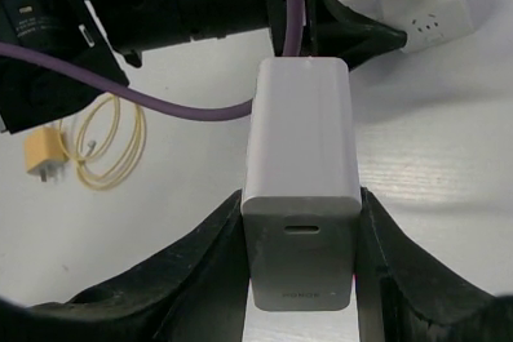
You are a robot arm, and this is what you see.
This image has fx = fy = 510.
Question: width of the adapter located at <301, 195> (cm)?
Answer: Close to 2.7cm.

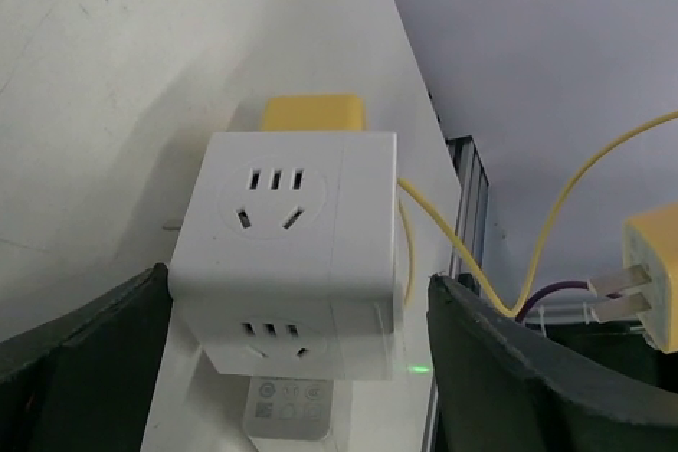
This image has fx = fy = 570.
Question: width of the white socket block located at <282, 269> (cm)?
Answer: Close to 5.7cm.

